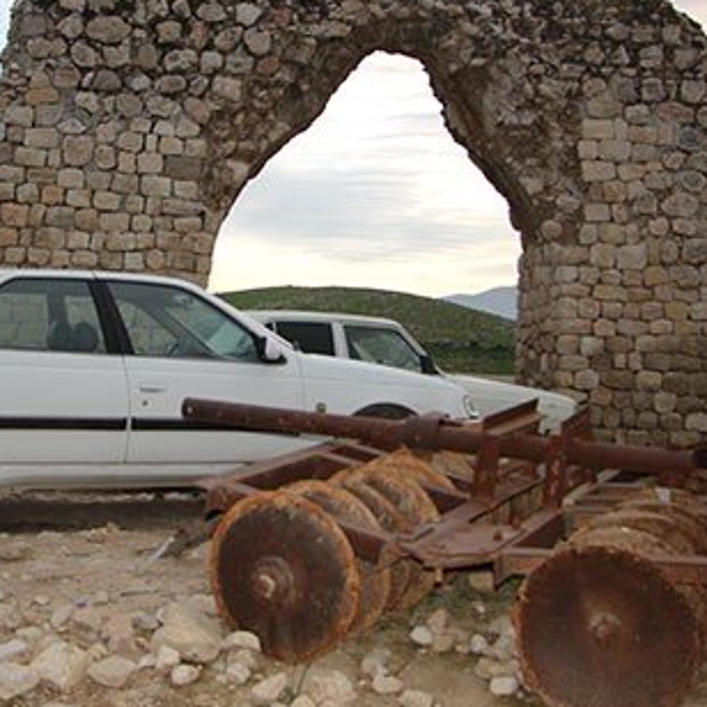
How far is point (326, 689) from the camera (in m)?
4.043
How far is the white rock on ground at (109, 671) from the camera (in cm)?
403.9
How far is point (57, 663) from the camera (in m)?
4.012
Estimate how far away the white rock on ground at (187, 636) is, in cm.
426.8
